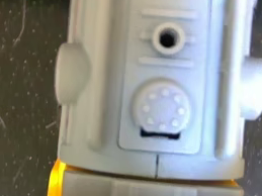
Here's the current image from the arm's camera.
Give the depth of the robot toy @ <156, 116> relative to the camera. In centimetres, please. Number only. 7
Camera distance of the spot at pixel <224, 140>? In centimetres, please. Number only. 7
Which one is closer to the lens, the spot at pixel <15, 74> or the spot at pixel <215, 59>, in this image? spot at pixel <215, 59>
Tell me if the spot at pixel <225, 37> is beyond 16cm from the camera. No.
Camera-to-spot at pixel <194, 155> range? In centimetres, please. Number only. 7
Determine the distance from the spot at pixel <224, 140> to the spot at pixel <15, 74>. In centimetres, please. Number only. 10
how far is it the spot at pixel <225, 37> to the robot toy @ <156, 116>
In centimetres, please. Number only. 2
